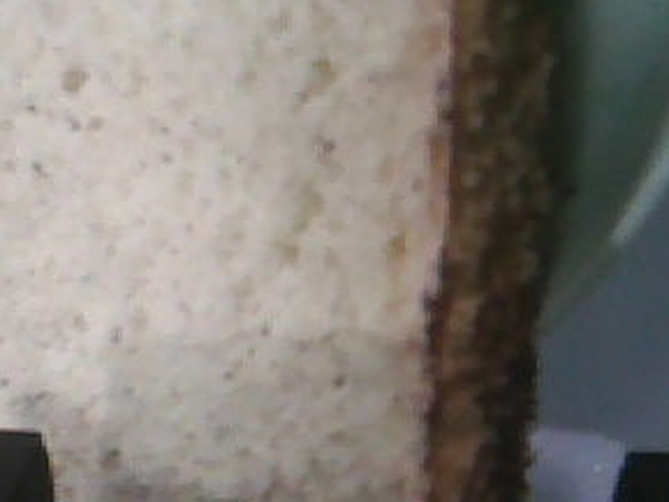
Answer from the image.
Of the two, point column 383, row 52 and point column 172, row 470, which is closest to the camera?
The closer one is point column 383, row 52.
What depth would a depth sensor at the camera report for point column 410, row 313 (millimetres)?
97 millimeters.
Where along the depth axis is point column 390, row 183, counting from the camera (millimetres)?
The camera is 96 millimeters from point column 390, row 183.
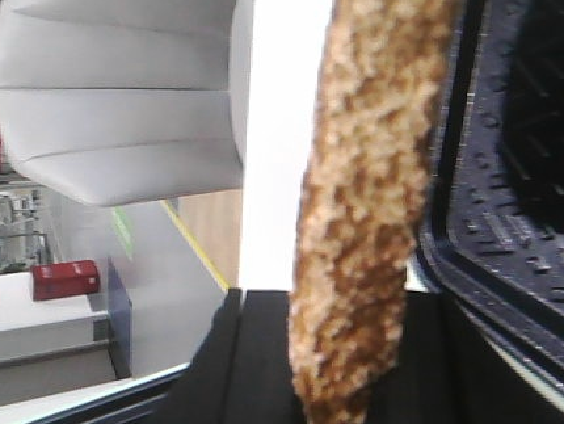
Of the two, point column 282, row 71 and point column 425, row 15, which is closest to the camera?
The closer one is point column 425, row 15.
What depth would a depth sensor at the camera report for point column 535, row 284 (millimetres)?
192 millimeters.
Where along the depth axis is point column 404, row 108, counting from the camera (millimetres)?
The camera is 75 millimeters from point column 404, row 108.
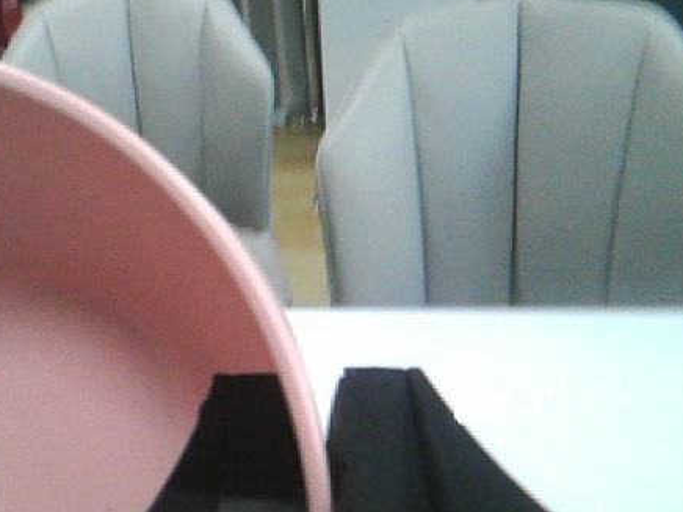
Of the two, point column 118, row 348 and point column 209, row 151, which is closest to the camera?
The closer one is point column 118, row 348.
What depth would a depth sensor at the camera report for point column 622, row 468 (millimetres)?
420 millimeters.
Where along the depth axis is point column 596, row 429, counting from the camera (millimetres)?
The camera is 449 millimeters from point column 596, row 429.
